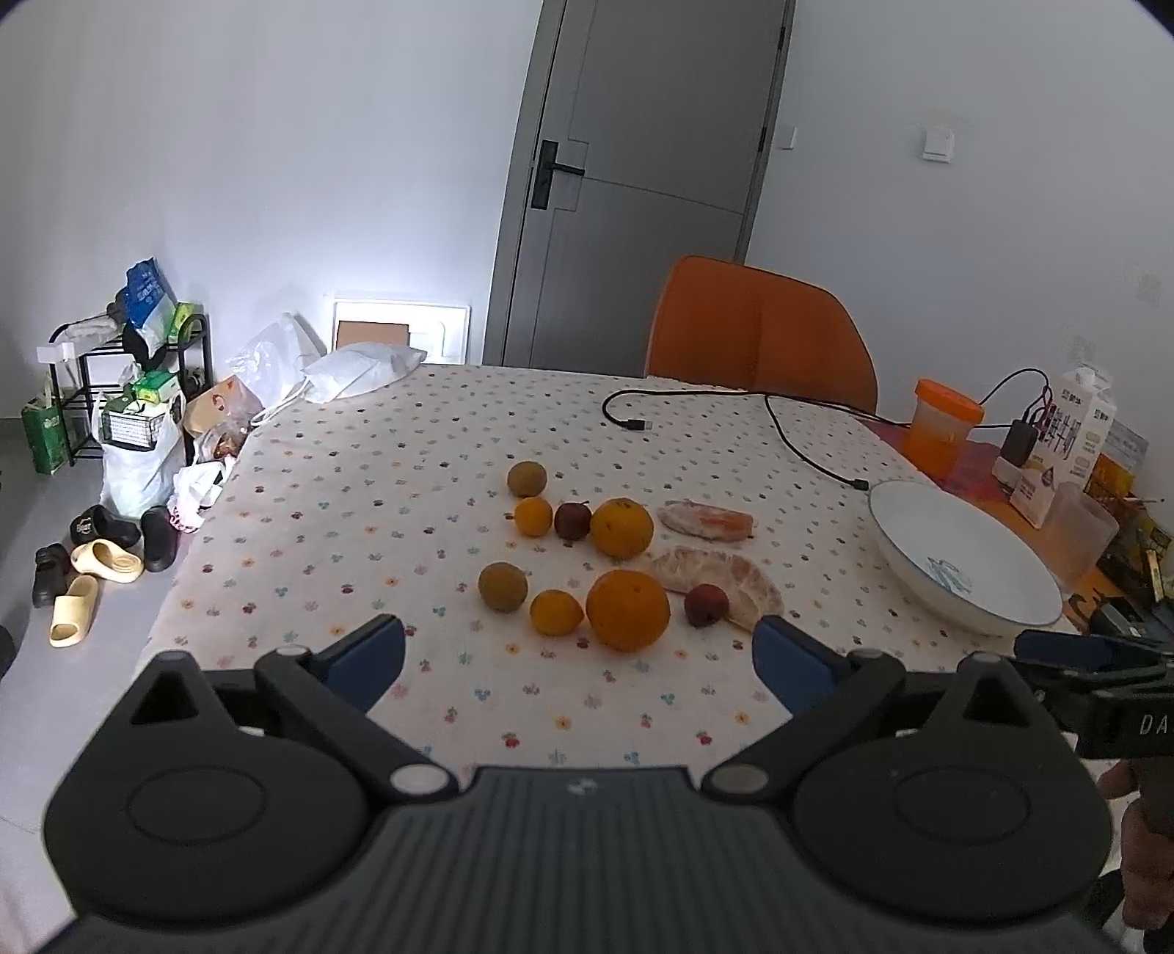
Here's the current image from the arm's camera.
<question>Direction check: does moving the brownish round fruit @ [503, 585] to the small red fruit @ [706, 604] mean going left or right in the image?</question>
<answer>Right</answer>
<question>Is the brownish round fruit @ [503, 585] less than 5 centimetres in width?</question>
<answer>Yes</answer>
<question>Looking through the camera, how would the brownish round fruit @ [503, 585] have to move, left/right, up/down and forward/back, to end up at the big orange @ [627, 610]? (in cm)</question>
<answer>6.4 centimetres right; 0.9 centimetres down; 1.5 centimetres back</answer>
